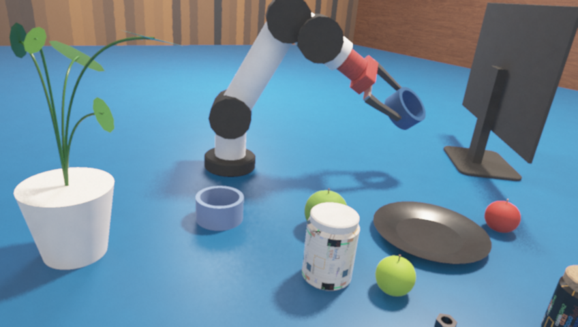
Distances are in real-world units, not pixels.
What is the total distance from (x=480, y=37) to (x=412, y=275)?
995 mm

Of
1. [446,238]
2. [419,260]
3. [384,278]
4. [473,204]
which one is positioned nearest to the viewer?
[384,278]

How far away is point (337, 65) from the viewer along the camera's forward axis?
0.912 metres

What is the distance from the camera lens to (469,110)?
4.352 feet

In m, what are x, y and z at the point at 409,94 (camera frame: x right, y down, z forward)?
(0.304, -0.174, 1.024)

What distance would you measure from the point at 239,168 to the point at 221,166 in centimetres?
4.2

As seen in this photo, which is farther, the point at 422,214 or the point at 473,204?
the point at 473,204

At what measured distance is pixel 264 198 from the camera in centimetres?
89.9

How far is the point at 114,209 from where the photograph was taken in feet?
2.645

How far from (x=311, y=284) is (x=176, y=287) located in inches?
8.14

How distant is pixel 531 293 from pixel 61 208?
0.739m

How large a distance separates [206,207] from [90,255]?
0.671 feet

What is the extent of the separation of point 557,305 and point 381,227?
312 mm

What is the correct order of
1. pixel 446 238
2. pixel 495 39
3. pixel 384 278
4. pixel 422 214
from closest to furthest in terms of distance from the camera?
pixel 384 278, pixel 446 238, pixel 422 214, pixel 495 39

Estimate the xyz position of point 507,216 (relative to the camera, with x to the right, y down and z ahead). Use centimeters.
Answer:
(43.5, 10.6, 81.1)

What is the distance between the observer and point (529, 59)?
3.183 feet

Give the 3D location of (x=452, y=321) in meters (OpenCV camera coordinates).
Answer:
(0.231, 0.225, 0.578)

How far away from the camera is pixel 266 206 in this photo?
865 millimetres

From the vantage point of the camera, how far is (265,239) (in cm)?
75.2

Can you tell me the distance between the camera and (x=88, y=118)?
1299 millimetres

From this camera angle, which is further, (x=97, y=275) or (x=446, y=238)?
(x=446, y=238)

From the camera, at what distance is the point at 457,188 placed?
40.62 inches

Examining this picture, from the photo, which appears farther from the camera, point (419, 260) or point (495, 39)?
point (495, 39)
